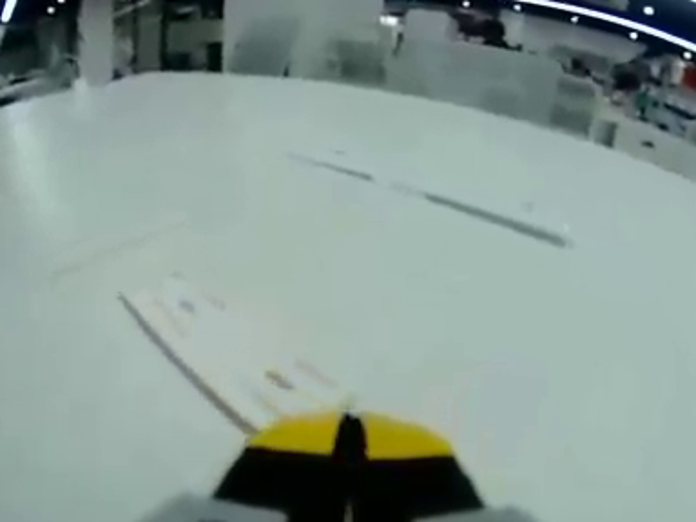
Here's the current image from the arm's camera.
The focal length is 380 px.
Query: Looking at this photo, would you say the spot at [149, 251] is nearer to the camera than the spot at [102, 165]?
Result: Yes
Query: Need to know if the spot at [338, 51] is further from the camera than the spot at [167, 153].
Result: Yes
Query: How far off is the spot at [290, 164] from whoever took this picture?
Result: 33.7 centimeters
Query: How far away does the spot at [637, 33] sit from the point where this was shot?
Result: 339.7 centimeters
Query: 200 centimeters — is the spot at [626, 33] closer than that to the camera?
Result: No
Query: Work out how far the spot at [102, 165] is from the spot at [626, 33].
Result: 600.0 centimeters
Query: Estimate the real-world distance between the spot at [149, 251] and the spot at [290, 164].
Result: 16.9 centimeters
